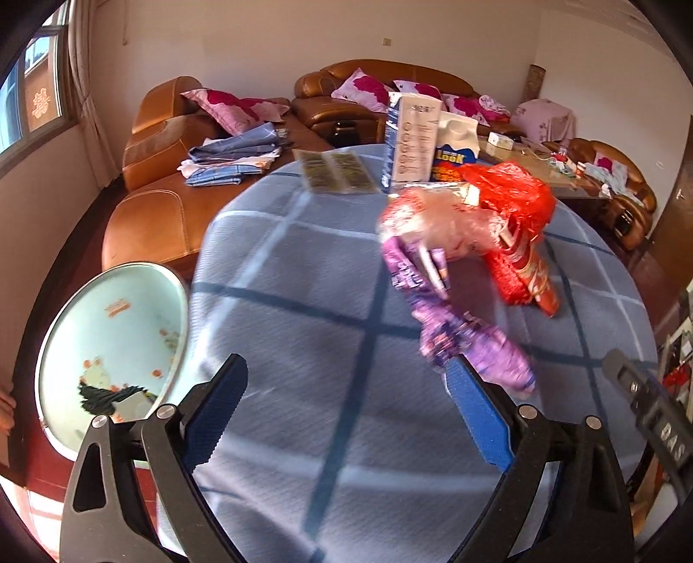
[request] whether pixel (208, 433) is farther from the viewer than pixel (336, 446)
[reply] nope
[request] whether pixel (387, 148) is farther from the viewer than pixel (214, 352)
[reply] yep
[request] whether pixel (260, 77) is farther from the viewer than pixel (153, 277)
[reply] yep
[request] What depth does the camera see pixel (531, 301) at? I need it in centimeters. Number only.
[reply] 20.9
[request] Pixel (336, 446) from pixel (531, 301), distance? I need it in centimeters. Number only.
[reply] 21.1
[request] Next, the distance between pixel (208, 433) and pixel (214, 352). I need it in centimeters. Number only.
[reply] 9.1
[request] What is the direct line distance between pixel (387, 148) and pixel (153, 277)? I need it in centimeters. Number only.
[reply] 31.3
